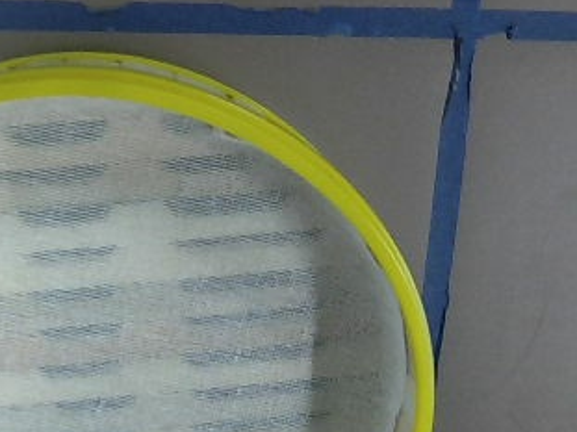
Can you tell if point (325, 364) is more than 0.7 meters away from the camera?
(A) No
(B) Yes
(A)
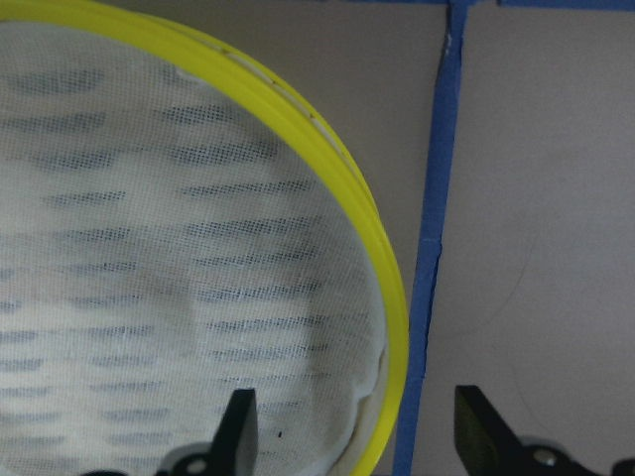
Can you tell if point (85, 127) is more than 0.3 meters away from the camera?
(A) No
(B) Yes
(A)
